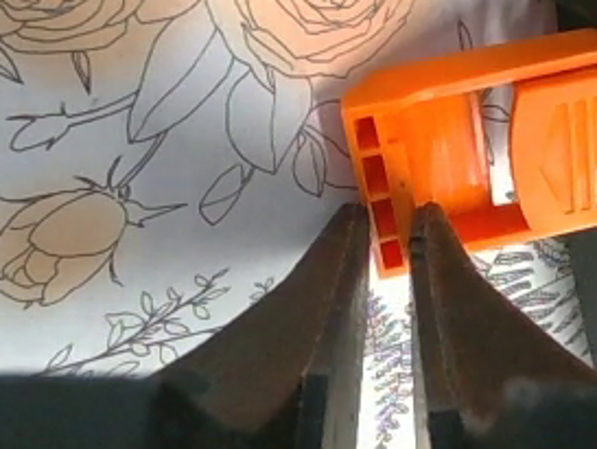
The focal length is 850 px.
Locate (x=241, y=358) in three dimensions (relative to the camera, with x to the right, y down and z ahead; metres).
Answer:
(-0.005, 0.013, 0.086)

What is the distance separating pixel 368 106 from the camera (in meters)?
0.130

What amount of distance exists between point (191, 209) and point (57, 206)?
0.020 meters

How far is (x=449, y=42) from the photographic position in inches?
5.73

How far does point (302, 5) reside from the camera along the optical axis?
0.415 feet

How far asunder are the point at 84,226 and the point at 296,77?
3.8 centimetres

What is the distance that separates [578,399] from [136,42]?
0.306ft

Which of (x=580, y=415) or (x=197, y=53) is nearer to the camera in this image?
(x=580, y=415)

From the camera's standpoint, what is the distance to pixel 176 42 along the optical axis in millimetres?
118

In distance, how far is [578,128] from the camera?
136 mm

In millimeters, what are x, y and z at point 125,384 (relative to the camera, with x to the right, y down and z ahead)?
(-7, 6, 36)

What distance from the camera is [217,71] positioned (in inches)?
4.86

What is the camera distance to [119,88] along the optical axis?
0.117 metres

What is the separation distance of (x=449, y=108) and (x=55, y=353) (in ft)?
0.234

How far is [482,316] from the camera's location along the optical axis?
9.4 centimetres

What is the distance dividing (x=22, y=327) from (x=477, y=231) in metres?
0.075

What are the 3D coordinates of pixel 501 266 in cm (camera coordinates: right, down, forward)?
(4.4, 0.9, 18.2)

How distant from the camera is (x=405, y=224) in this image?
0.145 metres

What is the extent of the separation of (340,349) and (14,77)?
0.053m
